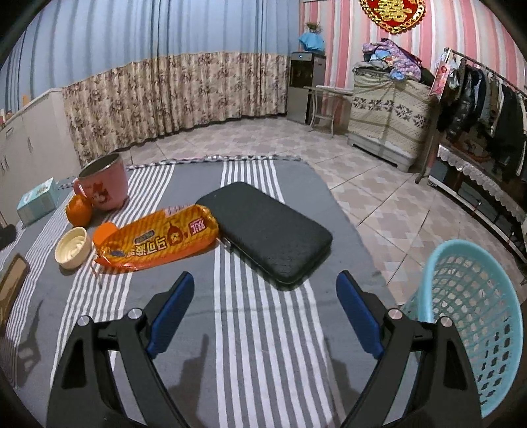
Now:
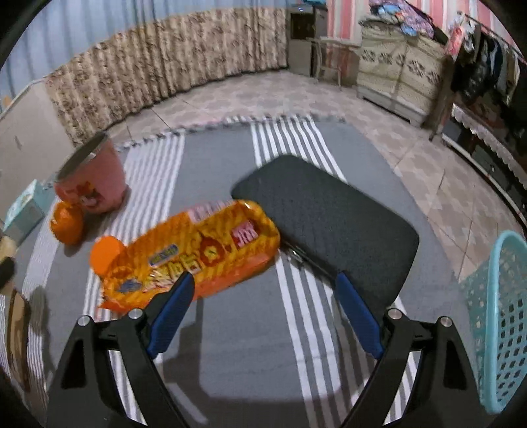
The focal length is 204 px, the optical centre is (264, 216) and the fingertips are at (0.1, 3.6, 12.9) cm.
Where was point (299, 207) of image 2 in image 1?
[238, 213]
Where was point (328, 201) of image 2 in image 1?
[262, 211]
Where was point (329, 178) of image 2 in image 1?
[269, 199]
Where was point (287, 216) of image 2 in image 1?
[228, 218]
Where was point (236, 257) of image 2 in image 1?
[189, 240]
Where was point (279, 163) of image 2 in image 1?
[231, 186]
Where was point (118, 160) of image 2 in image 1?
[124, 174]
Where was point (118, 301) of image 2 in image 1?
[107, 258]
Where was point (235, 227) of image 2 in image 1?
[192, 221]
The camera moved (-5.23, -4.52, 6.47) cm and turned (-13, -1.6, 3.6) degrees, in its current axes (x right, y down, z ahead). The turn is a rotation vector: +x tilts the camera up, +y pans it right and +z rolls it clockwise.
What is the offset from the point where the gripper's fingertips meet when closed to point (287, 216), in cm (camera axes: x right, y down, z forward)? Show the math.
Same point in image 1: (228, 218)
Lens distortion: small
With the camera's turn undone = (228, 218) rotated by (13, 1.6, -3.6) degrees = (232, 173)
Disparity in x = 232 - 287 = -55 px
Pixels from centre = 232 - 264 = -32 px
Depth = (focal length * move right - pixels from centre * move ahead) / disparity = (204 * (-5.23) - (-32) * 6.47) / (-55) = (-1066.92 - (-207.04)) / (-55) = -859.88 / (-55) = 15.6 cm
Right of the camera = (x - centre x) * depth / focal length = (287 - 264) * 15.6 / 204 = 1.8 cm
Down from the camera = (y - centre y) * depth / focal length = (216 - 216) * 15.6 / 204 = 0.0 cm
Offset = (right, down, depth) - fingertips = (1.8, 0.0, 15.6) - (0.1, 3.6, 12.9) = (1.7, -3.6, 2.7) cm
Would the fingertips close on that exact spot? no
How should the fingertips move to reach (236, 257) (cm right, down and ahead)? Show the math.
Same point in image 1: (189, 240)
Lens distortion: small
With the camera's turn undone = (189, 240) rotated by (13, 1.6, -3.6) degrees = (196, 198)
Disparity in y = 198 - 257 = -59 px
Pixels from centre = 198 - 216 = -18 px
Depth = (focal length * move down - pixels from centre * move ahead) / disparity = (204 * (-4.52) - (-18) * 6.47) / (-59) = (-922.08 - (-116.46)) / (-59) = -805.62 / (-59) = 13.7 cm
Right of the camera = (x - centre x) * depth / focal length = (236 - 264) * 13.7 / 204 = -1.9 cm
Down from the camera = (y - centre y) * depth / focal length = (257 - 216) * 13.7 / 204 = 2.8 cm
Offset = (right, down, depth) - fingertips = (-1.9, 2.8, 13.7) - (0.1, 3.6, 12.9) = (-2.0, -0.8, 0.8) cm
Would the fingertips close on that exact spot? maybe
